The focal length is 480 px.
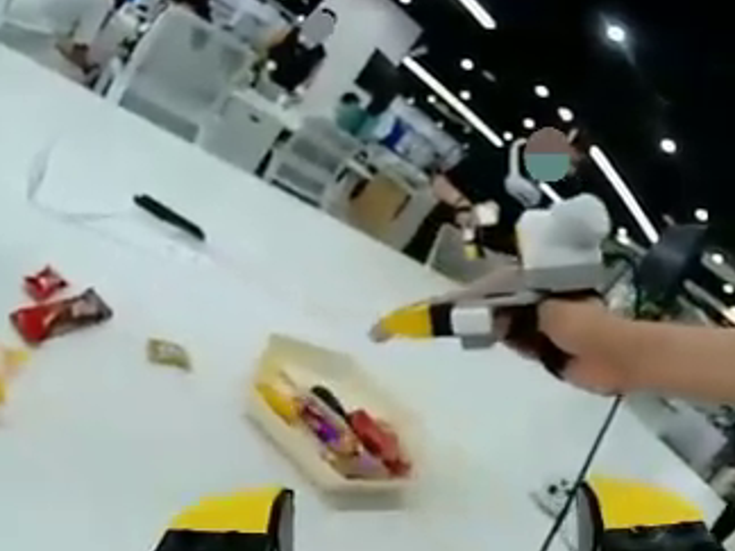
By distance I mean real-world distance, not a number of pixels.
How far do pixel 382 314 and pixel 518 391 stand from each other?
0.359 metres

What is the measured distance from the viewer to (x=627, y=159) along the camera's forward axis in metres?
4.619

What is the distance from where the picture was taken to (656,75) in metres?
3.324

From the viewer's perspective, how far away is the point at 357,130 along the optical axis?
3.990 meters

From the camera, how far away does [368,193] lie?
182.72 inches

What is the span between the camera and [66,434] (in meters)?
0.262

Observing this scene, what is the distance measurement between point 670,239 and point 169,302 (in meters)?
2.317

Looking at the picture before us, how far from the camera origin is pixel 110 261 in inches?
18.36

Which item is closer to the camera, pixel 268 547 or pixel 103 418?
pixel 268 547

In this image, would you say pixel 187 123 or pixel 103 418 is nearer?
pixel 103 418

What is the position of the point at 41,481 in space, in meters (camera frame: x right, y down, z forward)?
(-0.198, 0.121, 0.219)

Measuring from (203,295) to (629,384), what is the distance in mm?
452

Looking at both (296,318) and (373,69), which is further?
(373,69)

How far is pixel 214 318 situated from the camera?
1.703 feet

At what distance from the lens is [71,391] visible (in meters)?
0.296

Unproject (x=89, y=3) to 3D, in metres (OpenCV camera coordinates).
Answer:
(-1.246, -1.142, 1.583)

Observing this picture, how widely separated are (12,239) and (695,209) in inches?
228.81

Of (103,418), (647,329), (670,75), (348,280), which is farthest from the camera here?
(670,75)

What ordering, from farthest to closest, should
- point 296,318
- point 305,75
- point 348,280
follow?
1. point 305,75
2. point 348,280
3. point 296,318

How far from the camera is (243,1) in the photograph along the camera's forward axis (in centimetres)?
490.5

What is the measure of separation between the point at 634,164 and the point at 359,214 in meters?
3.057

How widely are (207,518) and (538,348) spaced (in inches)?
13.51

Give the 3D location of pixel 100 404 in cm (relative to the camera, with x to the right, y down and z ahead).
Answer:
(-19.8, 9.4, 30.7)
